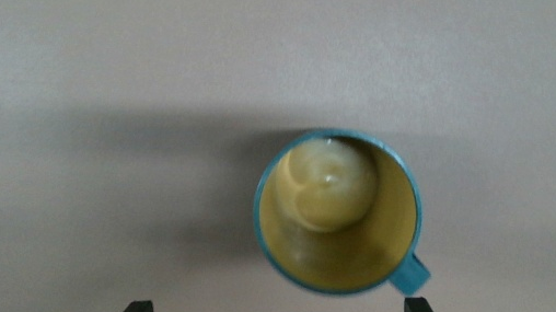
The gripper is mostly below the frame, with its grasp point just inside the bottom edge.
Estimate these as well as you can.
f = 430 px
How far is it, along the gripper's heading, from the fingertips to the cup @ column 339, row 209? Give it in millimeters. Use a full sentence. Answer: Ignoring sideways offset, the cup @ column 339, row 209 is ahead of the fingertips along the tool axis by 142 millimeters.
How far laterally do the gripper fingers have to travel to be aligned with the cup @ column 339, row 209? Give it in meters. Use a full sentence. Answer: Compared with the fingertips, the cup @ column 339, row 209 sits off to the side by 0.034 meters to the right.
